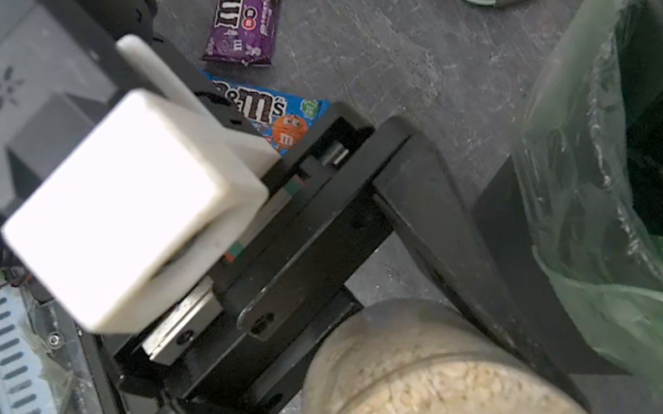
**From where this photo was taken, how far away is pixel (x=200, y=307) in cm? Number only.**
15.4

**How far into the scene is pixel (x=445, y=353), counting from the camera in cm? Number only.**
12.5

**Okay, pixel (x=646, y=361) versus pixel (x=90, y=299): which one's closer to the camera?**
pixel (x=90, y=299)

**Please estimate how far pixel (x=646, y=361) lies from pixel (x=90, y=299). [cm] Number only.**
27.0

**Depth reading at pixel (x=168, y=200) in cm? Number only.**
8.9

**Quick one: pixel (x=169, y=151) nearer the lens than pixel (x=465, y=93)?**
yes

